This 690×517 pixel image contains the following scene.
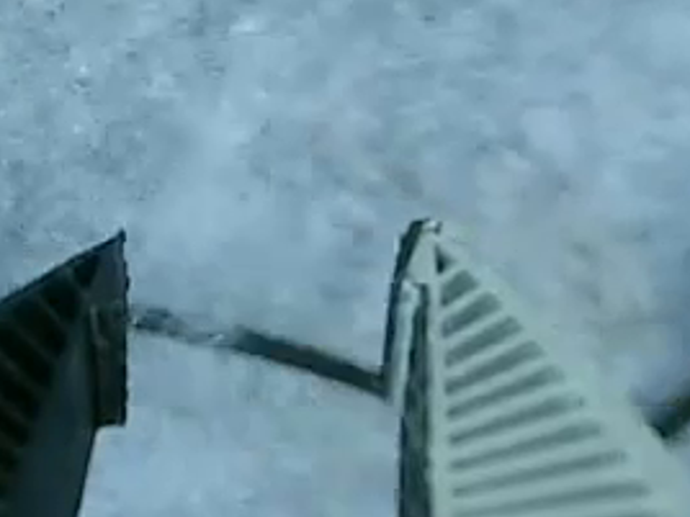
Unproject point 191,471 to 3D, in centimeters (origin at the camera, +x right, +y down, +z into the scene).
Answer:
(-2.4, 3.3, 18.6)

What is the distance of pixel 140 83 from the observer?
0.487 feet

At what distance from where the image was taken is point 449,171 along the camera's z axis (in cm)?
16.1

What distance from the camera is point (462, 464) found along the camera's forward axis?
97 mm

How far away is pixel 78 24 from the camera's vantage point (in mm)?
143

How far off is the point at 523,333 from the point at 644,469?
0.02 m

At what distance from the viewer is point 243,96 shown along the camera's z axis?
0.497ft

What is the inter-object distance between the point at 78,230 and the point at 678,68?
0.08m

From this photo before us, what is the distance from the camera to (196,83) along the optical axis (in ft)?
0.49

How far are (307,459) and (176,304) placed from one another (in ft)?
0.12

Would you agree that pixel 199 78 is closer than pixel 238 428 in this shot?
Yes

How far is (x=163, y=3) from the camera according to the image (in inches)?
5.62

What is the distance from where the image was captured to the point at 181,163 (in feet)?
0.51

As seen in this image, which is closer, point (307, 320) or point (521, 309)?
point (521, 309)

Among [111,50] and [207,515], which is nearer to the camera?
[111,50]

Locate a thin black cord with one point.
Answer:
(243,345)

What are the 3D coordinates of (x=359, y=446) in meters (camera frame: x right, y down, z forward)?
(0.002, 0.029, 0.187)

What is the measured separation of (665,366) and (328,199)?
59 mm
